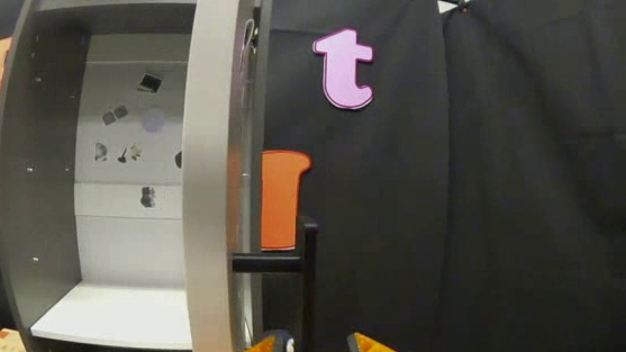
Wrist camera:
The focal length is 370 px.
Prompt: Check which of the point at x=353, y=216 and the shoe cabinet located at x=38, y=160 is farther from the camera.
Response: the point at x=353, y=216

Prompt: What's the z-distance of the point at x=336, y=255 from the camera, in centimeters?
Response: 104.7 cm

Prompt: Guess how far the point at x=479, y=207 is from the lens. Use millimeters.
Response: 1052 mm

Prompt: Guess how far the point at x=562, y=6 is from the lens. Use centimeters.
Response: 76.1 cm

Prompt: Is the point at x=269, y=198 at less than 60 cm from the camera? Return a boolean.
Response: false

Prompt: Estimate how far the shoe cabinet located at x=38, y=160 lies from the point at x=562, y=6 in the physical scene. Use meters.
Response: 1.300 m

